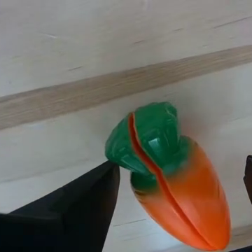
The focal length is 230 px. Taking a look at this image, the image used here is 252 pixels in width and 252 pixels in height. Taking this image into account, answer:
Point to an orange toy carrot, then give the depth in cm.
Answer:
[178, 192], 9.0 cm

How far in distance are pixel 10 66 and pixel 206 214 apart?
10.6 centimetres

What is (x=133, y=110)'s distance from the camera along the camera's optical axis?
0.115 m

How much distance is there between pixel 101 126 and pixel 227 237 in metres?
0.079

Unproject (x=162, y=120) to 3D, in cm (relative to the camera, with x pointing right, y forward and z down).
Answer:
(1.6, 9.4, -0.3)

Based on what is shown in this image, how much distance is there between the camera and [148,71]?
0.107 metres

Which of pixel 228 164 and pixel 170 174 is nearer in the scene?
pixel 170 174

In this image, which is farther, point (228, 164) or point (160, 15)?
point (228, 164)

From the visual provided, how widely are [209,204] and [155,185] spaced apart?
0.95 inches

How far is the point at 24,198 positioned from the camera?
136mm

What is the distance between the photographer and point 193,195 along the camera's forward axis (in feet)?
0.296

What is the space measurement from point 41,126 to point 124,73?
0.159ft

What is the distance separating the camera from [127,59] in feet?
0.345

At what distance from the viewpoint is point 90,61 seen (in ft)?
0.348

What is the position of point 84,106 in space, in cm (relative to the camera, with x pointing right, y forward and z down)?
(-2.0, 11.4, -0.9)

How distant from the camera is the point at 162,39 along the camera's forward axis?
0.102 meters

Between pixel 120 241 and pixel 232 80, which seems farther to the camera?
pixel 120 241

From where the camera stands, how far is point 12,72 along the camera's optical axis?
0.109 metres
